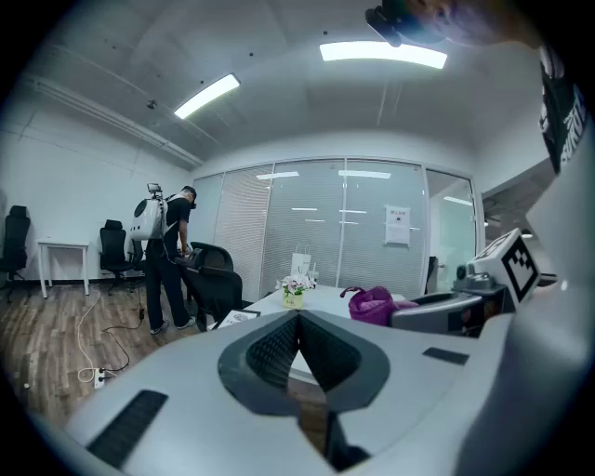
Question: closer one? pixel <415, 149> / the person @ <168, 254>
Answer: It's the person @ <168, 254>.

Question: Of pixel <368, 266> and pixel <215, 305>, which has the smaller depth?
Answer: pixel <215, 305>

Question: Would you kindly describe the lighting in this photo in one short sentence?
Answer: The room is lit by bright white ceiling lights, while the corners of the image are dark.

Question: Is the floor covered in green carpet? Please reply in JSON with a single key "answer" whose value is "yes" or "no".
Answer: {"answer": "no"}

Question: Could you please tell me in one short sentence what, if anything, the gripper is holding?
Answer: The gripper does not appear to be holding anything.

